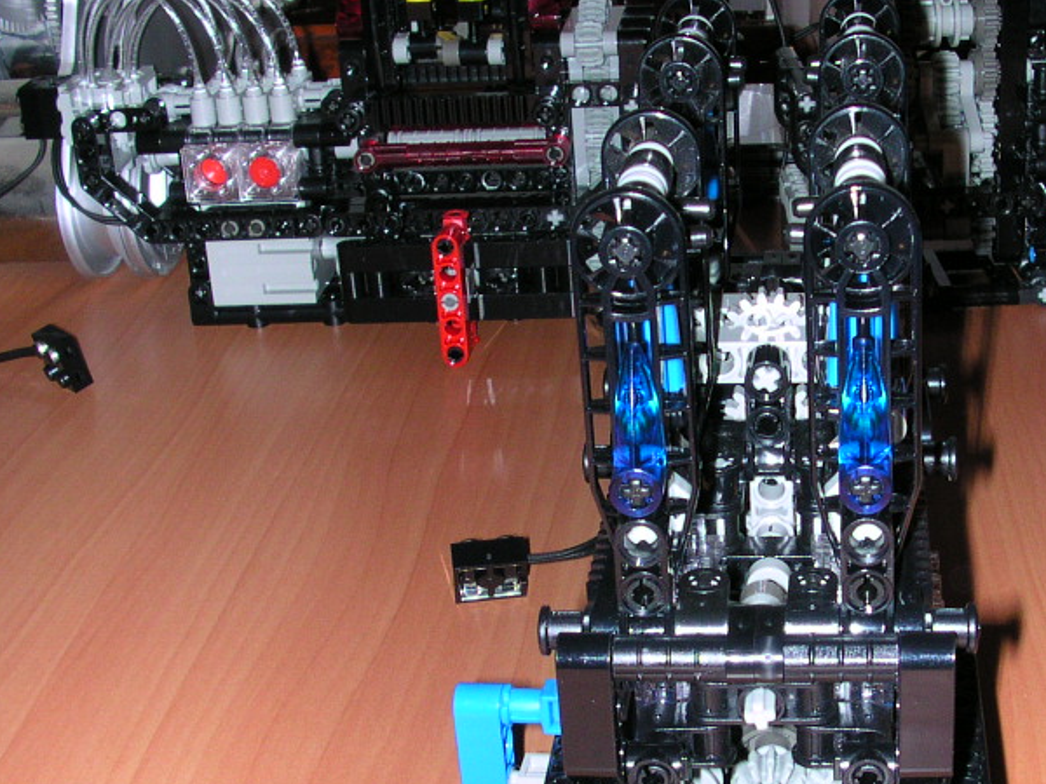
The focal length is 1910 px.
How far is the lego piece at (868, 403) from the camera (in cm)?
26.8
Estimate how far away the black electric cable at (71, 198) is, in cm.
58.4
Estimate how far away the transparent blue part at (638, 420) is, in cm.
26.9
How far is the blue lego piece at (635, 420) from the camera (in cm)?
26.9
